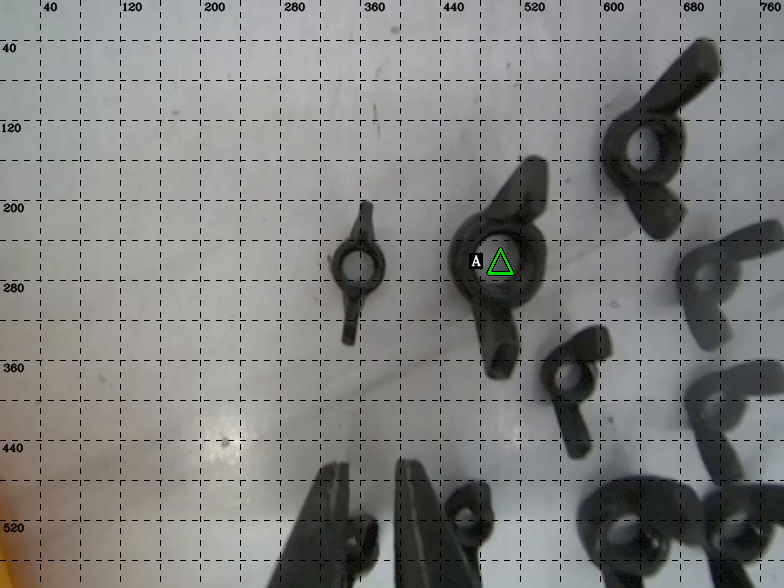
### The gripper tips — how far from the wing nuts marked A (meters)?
About 0.054 m

